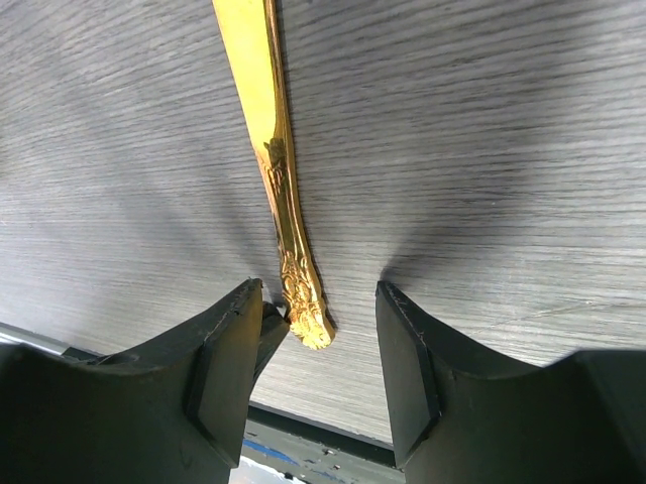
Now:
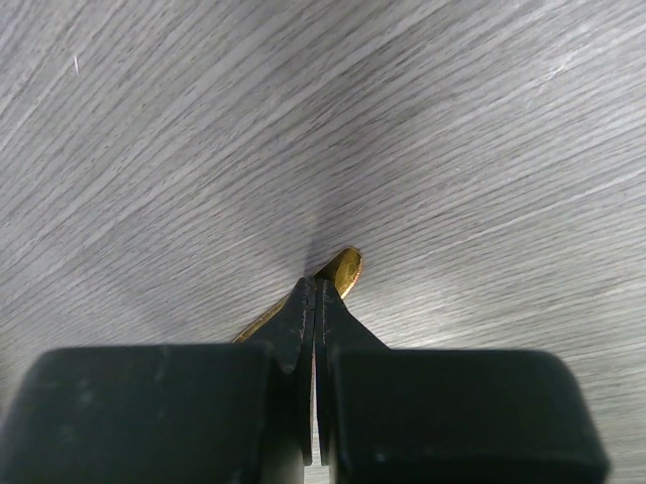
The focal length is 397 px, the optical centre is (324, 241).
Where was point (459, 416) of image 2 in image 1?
on the gripper
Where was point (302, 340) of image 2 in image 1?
on the gripper
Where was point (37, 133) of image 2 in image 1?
out of view
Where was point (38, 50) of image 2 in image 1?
out of view
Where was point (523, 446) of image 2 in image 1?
on the gripper
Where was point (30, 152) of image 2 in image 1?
out of view
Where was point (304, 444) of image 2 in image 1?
on the gripper
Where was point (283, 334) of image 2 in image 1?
on the gripper
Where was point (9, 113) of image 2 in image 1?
out of view
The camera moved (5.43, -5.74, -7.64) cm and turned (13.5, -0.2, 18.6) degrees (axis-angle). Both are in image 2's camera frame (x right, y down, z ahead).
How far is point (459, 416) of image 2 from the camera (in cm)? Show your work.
Same point in image 1: it moves with the camera, so can't triangulate
Depth ≈ 3.1 cm
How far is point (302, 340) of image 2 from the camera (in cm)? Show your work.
Same point in image 1: it moves with the camera, so can't triangulate
Depth ≈ 8.7 cm
